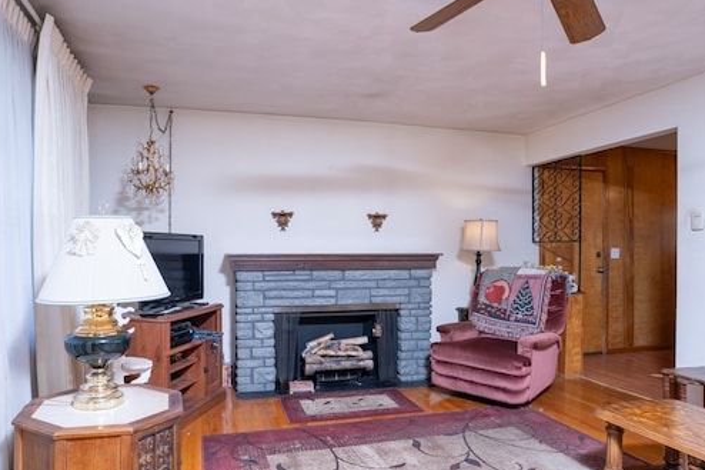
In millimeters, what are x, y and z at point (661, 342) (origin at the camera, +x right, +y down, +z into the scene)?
(3723, 1307, 5643)

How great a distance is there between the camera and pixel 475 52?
2944 millimetres

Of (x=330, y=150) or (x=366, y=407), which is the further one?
(x=330, y=150)

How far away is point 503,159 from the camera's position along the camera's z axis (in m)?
5.05

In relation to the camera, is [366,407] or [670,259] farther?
[670,259]

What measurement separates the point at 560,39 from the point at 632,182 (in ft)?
11.6

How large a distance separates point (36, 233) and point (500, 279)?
3563mm

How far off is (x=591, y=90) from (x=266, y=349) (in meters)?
3.32

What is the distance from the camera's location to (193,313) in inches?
132

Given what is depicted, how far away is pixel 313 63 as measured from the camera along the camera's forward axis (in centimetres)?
306

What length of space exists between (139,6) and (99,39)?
0.54 metres

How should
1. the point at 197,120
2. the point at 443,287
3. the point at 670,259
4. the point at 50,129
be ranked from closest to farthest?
the point at 50,129, the point at 197,120, the point at 443,287, the point at 670,259

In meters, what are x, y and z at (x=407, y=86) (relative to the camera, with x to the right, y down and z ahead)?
(0.41, -1.12, 3.55)

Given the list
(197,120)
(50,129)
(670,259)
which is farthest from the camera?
(670,259)

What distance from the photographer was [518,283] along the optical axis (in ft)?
13.2

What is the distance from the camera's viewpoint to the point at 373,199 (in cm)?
455

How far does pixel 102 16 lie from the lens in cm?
242

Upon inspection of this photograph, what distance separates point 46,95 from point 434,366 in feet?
11.1

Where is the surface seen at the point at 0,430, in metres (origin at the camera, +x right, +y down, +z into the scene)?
(-1.56, 0.87, 1.88)

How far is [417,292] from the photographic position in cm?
428

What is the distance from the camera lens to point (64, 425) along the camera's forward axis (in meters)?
1.57

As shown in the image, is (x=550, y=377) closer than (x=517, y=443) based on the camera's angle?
No

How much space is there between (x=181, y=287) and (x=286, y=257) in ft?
2.88
